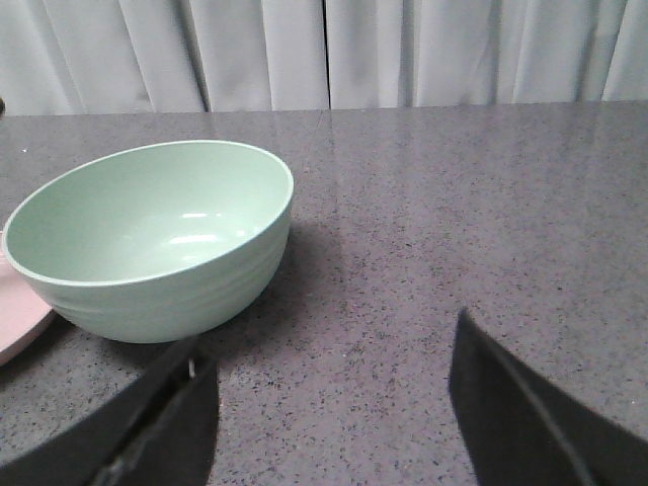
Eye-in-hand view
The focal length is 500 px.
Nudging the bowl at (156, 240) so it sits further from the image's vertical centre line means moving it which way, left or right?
Left.

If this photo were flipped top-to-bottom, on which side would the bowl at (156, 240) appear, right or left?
Left.

